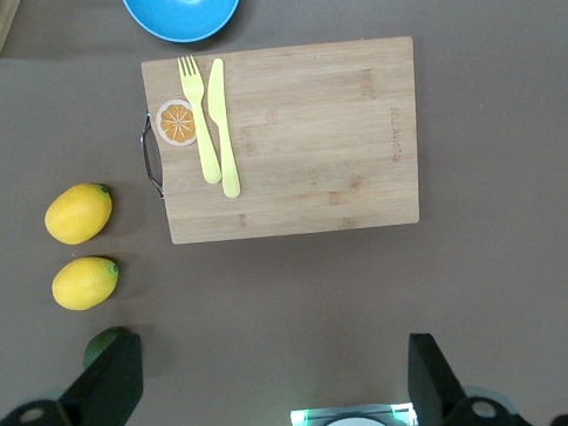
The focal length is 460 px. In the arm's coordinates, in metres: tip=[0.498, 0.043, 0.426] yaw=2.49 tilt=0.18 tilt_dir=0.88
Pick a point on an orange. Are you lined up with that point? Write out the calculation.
Orange: pixel (175, 119)
Where the gripper would land: (297, 132)
Error right in the image ≈ -0.150 m
Error up in the image ≈ 0.020 m
Image right, in the arm's axes = (cos(yaw), sin(yaw)) = (cos(2.49), sin(2.49)) = (-0.795, 0.606)
Image up, in the arm's axes = (-sin(yaw), cos(yaw)) = (-0.606, -0.795)
Move = error right × image right + error up × image up = -0.150 × (-0.795, 0.606) + 0.020 × (-0.606, -0.795) = (0.107, -0.107) m
Target = tip + move = (0.498, 0.043) + (0.107, -0.107) = (0.605, -0.064) m
Length of the move = √(0.107² + (-0.107)²) = 0.151 m
Lined up (within 0.02 m)? 0.151 ≥ 0.02, so no
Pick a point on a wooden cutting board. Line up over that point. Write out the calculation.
Wooden cutting board: pixel (322, 114)
Where the gripper would land: (297, 132)
Error right in the image ≈ 0.031 m
Error up in the image ≈ 0.021 m
Image right, in the arm's axes = (cos(yaw), sin(yaw)) = (cos(2.49), sin(2.49)) = (-0.795, 0.606)
Image up, in the arm's axes = (-sin(yaw), cos(yaw)) = (-0.606, -0.795)
Move = error right × image right + error up × image up = 0.031 × (-0.795, 0.606) + 0.021 × (-0.606, -0.795) = (-0.037, 0.002) m
Target = tip + move = (0.498, 0.043) + (-0.037, 0.002) = (0.461, 0.045) m
Length of the move = √((-0.037)² + 0.002²) = 0.037 m
Lined up already (within 0.02 m)? 0.037 ≥ 0.02, so no
